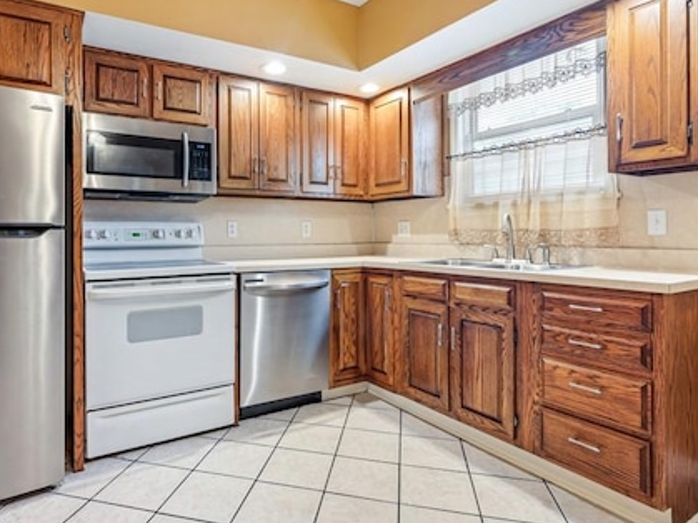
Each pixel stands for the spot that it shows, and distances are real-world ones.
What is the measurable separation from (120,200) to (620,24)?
269cm

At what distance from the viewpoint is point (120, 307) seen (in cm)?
211

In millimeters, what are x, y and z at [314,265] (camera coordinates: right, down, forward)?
(-234, 24, 2839)

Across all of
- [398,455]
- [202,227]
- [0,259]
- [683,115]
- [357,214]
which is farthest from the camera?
[357,214]

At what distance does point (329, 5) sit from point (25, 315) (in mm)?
2437

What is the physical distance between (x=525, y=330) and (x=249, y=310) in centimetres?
143

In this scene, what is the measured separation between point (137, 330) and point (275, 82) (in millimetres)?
1867

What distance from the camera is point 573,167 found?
102 inches

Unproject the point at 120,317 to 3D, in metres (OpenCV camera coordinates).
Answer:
(-1.12, 0.27, 2.12)

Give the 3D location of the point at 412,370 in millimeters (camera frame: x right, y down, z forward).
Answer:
(354, 647, 2815)

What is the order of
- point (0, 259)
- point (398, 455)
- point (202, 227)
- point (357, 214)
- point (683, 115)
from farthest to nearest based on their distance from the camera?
point (357, 214) → point (202, 227) → point (398, 455) → point (683, 115) → point (0, 259)

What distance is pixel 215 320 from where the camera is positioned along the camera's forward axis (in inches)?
96.4

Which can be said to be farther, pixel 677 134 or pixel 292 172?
pixel 292 172

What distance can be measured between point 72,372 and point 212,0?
2024mm

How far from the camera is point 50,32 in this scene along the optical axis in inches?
74.2

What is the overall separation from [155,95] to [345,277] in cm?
161

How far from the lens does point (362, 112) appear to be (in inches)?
139

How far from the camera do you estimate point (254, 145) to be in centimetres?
293

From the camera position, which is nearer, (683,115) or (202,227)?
(683,115)

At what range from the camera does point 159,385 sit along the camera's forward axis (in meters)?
2.25

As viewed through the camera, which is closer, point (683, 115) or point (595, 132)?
point (683, 115)

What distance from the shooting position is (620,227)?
2.40m

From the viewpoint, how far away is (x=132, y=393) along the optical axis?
2166mm
